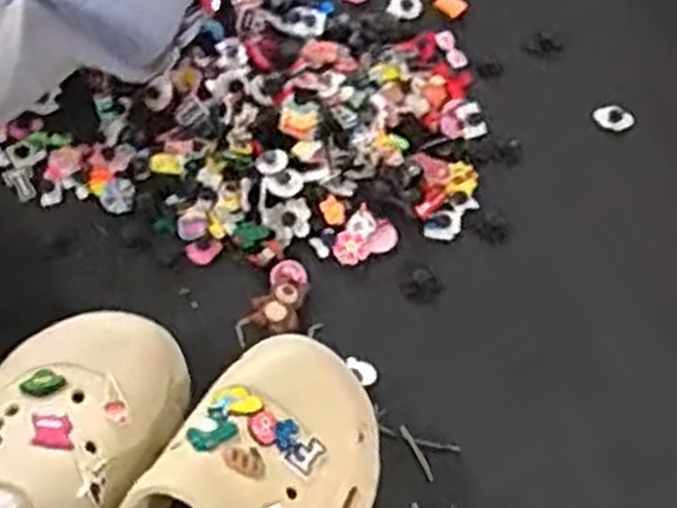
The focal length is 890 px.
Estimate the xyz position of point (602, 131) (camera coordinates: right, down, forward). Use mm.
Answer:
(206, -96, 737)

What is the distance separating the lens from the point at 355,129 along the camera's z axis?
70.3 centimetres

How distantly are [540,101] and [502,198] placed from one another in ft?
0.334

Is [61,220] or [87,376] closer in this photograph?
[87,376]

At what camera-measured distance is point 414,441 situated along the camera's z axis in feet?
1.929

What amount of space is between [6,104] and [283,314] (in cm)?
27.7

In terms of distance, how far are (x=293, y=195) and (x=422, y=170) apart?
0.102 m

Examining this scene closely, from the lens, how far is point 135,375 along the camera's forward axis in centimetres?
52.0

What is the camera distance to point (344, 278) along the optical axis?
0.652 meters

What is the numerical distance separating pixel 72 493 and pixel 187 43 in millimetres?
387

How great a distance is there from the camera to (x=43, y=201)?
656 millimetres

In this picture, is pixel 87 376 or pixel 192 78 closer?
pixel 87 376

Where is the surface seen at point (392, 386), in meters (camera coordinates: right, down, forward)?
(0.035, 0.091, 0.614)

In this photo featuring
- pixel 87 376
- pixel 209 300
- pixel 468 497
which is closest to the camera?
pixel 87 376

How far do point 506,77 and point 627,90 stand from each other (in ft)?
0.314

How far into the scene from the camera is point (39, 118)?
0.686 m

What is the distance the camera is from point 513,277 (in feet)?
2.163

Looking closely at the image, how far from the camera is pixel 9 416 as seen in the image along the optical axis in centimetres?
49.1

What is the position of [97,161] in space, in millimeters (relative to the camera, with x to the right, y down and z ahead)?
(-185, -71, 666)

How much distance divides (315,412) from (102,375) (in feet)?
0.417

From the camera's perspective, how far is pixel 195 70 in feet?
2.277

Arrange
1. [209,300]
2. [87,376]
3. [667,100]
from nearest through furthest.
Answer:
[87,376]
[209,300]
[667,100]

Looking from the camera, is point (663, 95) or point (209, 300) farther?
point (663, 95)
